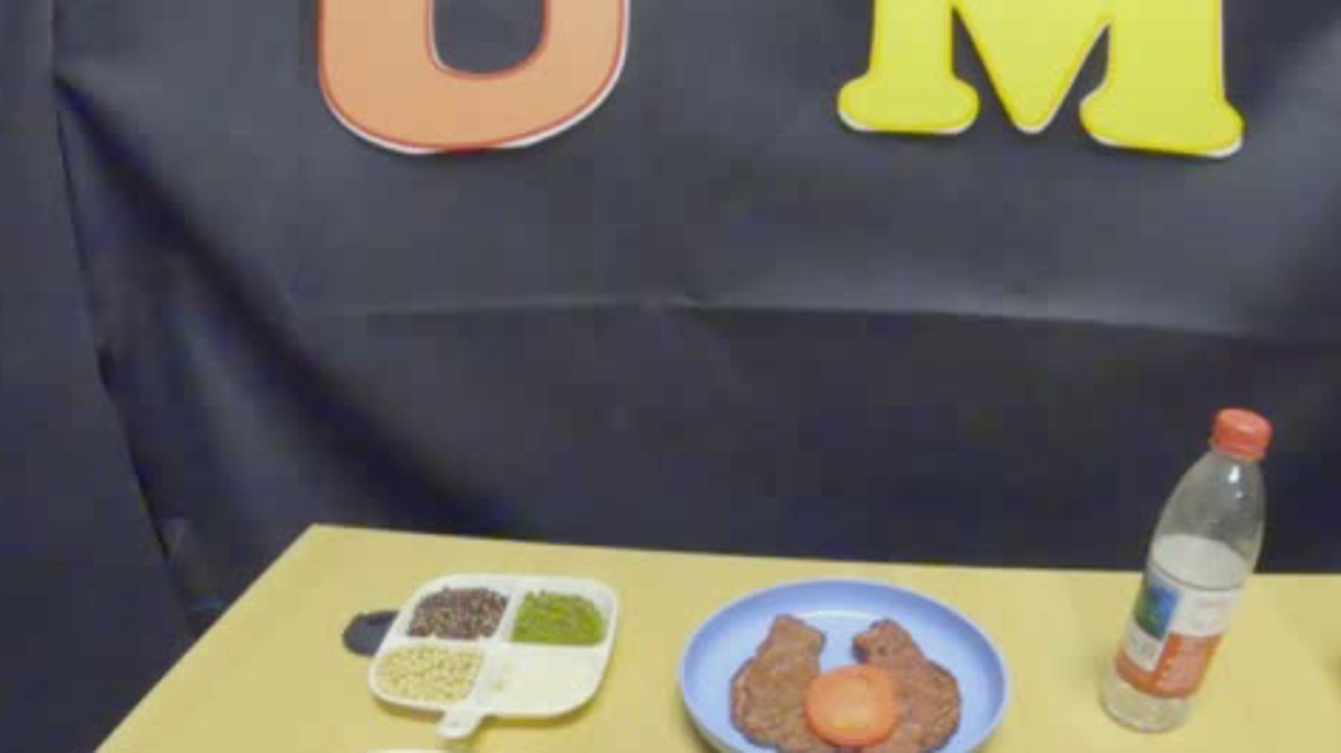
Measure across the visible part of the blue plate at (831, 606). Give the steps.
Real size ~ 21.2 cm
Edge pixels: (680, 687), (1007, 687)
Size in pixels = 1007 - 680 = 327 px
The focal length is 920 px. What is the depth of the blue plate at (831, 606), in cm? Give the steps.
Distance = focal length * real size / size in pixels = 920 * 21.2 / 327 = 59.6 cm
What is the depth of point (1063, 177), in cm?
70.0
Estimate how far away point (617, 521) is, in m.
0.864
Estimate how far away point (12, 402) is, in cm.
65.5
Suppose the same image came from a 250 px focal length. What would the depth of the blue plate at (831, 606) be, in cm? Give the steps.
Distance = focal length * real size / size in pixels = 250 * 21.2 / 327 = 16.2 cm
